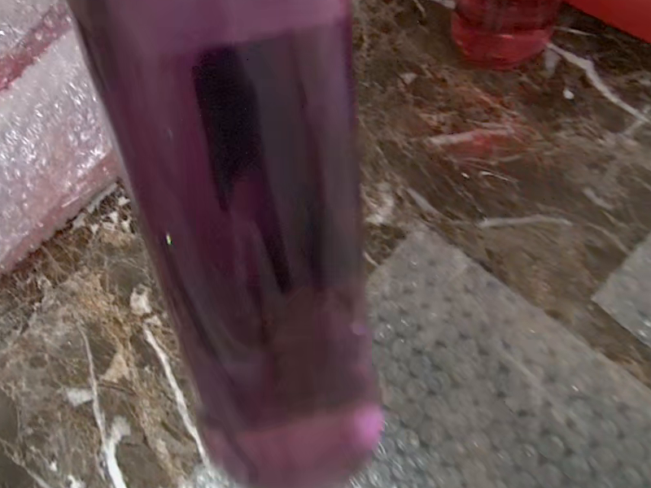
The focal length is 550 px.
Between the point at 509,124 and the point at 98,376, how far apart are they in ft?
0.84

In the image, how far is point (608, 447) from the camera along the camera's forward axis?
0.845 ft

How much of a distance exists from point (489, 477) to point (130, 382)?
168 mm

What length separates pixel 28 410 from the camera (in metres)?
0.27

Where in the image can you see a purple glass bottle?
(231,121)

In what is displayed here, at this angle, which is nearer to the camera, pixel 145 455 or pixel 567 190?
pixel 145 455

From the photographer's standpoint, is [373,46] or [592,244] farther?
[373,46]

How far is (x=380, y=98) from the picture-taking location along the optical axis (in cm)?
33.9

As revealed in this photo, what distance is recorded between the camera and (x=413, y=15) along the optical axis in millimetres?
366

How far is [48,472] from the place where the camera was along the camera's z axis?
0.828ft

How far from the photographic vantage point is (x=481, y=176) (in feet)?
1.03

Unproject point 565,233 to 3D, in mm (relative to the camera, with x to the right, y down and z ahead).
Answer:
(112, -6, 299)

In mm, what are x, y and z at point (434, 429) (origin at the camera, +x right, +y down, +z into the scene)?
(44, 76, 261)

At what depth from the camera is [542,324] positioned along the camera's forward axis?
0.916 feet

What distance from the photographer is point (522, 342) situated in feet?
0.91

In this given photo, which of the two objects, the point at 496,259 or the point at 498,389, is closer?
the point at 498,389

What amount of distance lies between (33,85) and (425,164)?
0.22m

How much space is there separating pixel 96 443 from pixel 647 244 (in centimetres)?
27.7
